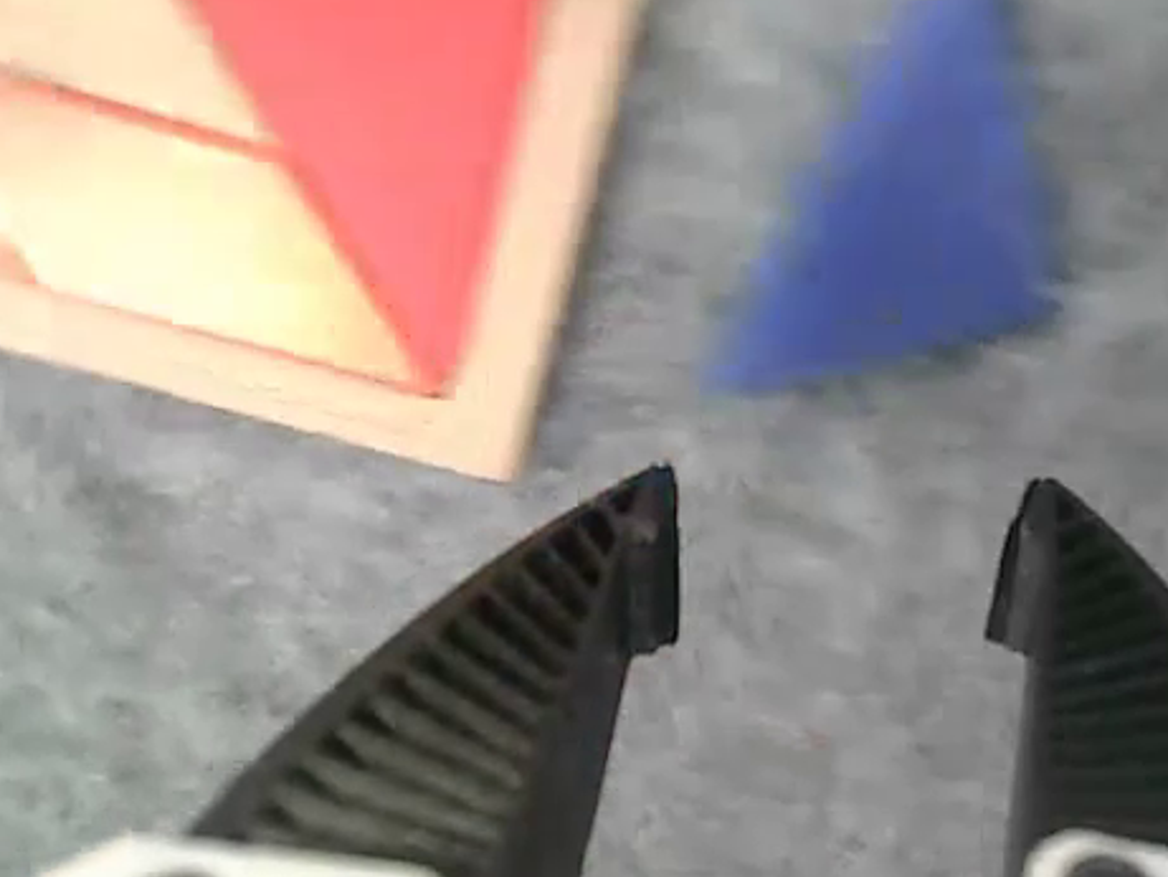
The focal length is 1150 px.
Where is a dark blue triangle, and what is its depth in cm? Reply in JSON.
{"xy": [905, 211], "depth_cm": 14.9}
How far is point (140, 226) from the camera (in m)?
0.143
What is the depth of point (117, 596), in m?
0.167
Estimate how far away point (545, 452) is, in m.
0.161
